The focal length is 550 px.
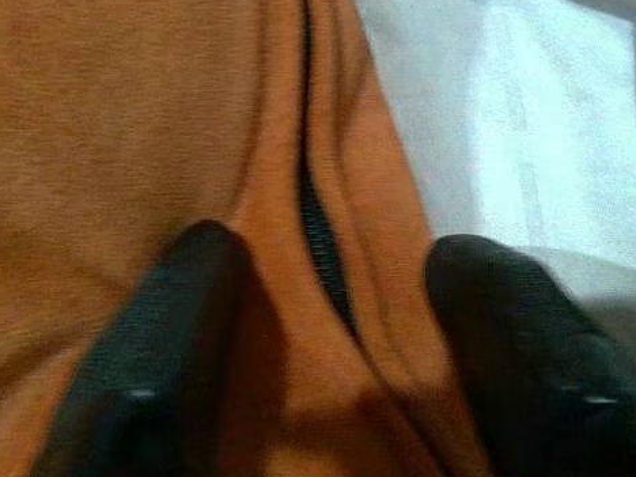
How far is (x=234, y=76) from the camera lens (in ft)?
0.339

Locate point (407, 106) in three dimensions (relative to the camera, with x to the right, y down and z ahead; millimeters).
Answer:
(19, -29, 119)

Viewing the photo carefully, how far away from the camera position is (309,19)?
0.109m

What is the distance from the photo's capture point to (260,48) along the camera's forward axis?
0.106 metres

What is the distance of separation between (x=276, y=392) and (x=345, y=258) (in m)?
0.027

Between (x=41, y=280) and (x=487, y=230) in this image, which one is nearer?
(x=41, y=280)

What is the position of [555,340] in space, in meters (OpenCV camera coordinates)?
(0.030, 0.013, 0.070)

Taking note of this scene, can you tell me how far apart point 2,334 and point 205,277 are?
3.1cm

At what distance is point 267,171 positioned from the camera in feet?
0.352

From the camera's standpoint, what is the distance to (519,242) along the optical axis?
0.119 meters

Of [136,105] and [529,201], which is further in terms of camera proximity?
[529,201]

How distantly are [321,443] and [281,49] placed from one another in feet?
0.244

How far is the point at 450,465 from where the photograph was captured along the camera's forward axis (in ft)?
0.300

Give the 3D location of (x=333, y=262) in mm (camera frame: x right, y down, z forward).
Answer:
(3, 5, 104)

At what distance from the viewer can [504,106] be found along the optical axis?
124mm

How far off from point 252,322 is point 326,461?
27 mm

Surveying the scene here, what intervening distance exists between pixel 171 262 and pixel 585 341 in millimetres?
61

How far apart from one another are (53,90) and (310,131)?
47mm

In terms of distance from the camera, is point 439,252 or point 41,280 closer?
point 41,280

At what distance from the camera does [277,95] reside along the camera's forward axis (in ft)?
0.352

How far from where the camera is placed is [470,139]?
121mm
